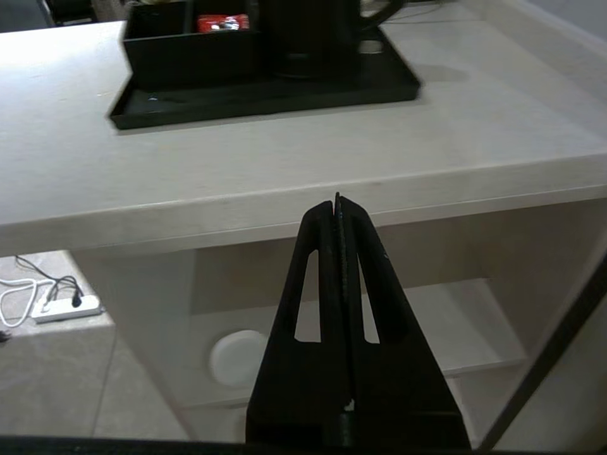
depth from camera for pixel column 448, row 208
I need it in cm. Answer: around 36.2 cm
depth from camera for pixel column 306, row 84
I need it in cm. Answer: around 47.7 cm
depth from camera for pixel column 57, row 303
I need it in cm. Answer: around 133.4 cm
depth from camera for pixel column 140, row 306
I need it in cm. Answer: around 49.2 cm
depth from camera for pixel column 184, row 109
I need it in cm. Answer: around 43.3 cm
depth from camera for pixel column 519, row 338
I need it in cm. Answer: around 67.4 cm
